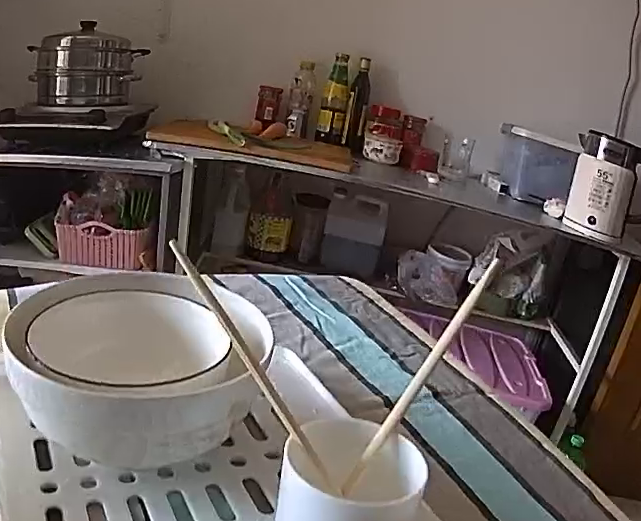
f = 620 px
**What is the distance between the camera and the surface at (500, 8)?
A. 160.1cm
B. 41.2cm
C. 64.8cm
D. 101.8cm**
A.

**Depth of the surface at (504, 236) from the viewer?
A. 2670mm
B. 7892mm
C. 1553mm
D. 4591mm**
C.

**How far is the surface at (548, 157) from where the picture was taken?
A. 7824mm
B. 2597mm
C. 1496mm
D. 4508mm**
C.

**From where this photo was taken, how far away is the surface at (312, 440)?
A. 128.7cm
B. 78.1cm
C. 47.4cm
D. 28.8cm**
D.

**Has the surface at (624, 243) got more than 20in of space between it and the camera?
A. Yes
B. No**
A.

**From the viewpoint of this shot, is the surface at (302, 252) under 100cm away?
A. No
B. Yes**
A.

